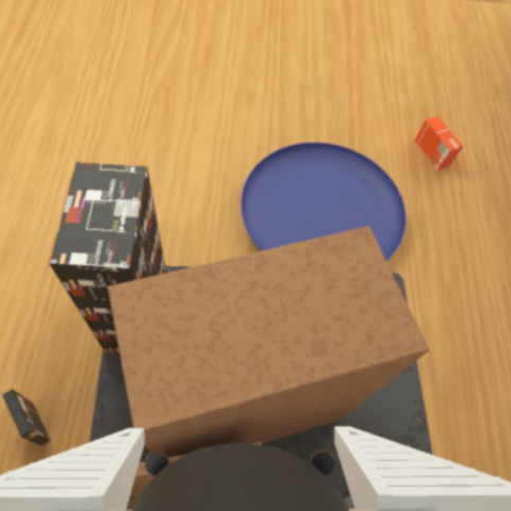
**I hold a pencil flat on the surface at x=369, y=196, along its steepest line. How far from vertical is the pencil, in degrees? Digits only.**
90

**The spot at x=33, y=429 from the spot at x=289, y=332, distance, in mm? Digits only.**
278

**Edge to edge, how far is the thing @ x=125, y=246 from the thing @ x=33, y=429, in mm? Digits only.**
85

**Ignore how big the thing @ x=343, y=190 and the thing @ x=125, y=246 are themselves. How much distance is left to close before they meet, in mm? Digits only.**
108

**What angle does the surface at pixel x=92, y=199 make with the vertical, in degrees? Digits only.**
90

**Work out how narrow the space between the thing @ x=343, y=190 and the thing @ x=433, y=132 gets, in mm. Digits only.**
80

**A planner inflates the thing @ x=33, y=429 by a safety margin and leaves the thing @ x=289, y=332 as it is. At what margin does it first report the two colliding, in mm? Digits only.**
105

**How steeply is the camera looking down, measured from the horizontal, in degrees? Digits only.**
61

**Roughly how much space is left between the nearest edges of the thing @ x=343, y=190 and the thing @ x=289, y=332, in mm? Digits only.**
63

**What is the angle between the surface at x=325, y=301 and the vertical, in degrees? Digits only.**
90

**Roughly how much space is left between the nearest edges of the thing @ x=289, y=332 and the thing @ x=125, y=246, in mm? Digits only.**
23

